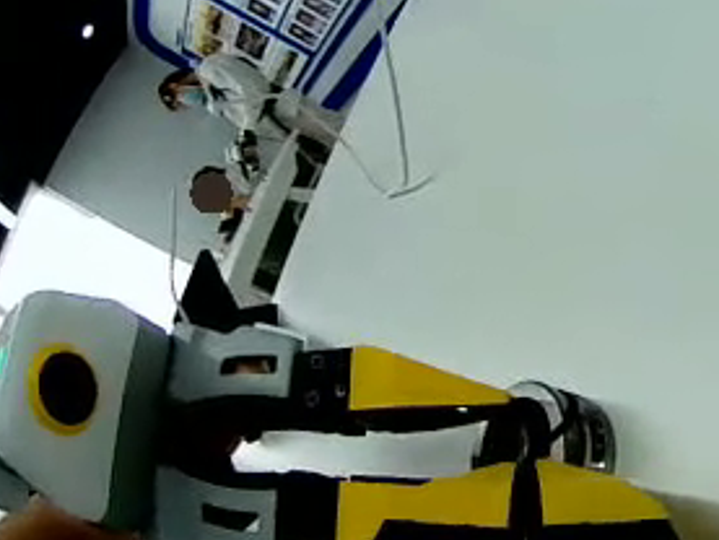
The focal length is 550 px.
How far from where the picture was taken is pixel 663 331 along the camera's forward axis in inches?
5.01

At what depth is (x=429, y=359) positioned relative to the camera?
0.252 meters

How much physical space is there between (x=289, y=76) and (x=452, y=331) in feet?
12.332

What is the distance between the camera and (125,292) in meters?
4.040

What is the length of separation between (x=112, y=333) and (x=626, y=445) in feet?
0.532

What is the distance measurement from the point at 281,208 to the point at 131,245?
241.6 cm

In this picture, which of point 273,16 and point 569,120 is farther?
point 273,16

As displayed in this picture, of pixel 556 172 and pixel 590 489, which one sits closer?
pixel 590 489

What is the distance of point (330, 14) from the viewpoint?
297.7 centimetres

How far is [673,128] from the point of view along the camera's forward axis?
5.95 inches

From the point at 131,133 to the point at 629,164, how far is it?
14.851 ft

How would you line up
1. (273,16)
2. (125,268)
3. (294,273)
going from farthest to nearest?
(125,268) > (273,16) > (294,273)

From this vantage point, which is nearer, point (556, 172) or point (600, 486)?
point (600, 486)

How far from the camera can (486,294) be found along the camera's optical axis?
0.740ft

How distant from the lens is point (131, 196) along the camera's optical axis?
161.34 inches

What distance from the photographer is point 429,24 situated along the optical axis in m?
0.601

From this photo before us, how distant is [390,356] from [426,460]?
3.23 inches

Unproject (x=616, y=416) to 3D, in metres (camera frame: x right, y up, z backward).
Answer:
(0.066, -0.041, -0.132)

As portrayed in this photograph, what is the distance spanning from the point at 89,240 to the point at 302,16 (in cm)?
235.5

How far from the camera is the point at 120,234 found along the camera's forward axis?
405.3cm

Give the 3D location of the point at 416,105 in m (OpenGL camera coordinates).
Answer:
(0.048, 0.149, -0.482)

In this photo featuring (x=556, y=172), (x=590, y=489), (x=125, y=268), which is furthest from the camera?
(x=125, y=268)

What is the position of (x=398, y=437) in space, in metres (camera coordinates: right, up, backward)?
(0.015, -0.078, -0.251)
